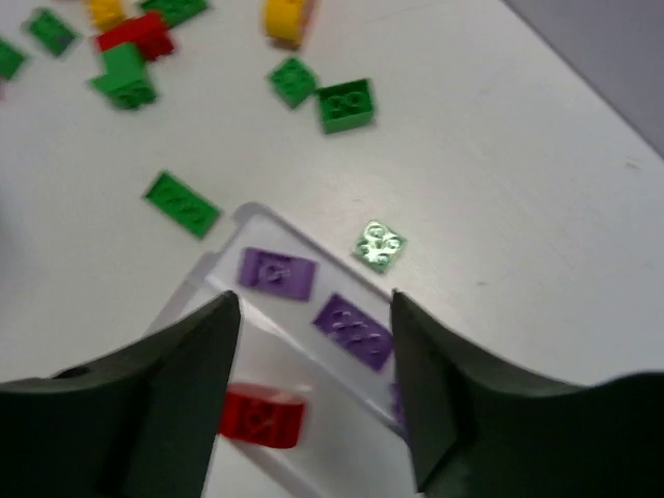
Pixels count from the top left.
Input: Sliding the green lego at (347, 106) away from the green brick at (190, 210)? Push it right or left, as the camera sees it?
Output: right
Input: In a NumPy image array indexed as img[row, col] with row 0 at the top, is the row index of the green lego at (347, 106) larger than that of the green brick at (190, 210)?
Output: no
Input: If you push the green brick at (190, 210) sideways from its right side, as seen from the camera, does it move toward the gripper or away from the gripper?
Output: away from the gripper
Input: Would a leftward sideways sweep of the gripper, in the camera's view, be the direction that could clip the small red lego at (261, 415)?
Output: yes
